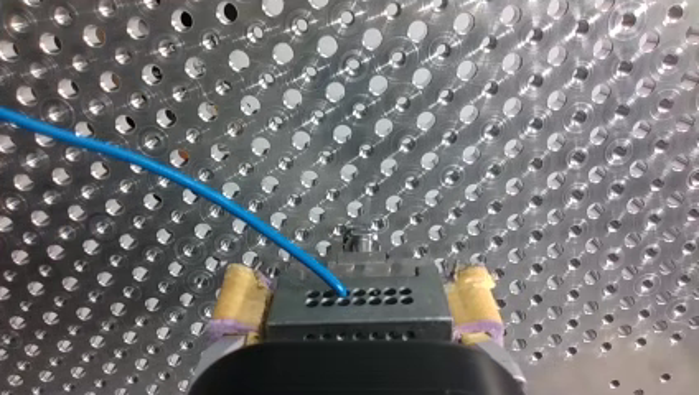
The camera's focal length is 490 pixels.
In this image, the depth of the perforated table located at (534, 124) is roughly 9.2 in.
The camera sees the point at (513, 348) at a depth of 11.5 in.
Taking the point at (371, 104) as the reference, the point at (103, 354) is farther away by 2.4 in.
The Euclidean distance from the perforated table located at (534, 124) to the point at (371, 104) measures 3.1 in.
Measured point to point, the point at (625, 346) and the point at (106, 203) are 11.7 in apart.
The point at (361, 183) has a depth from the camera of 9.6 in.
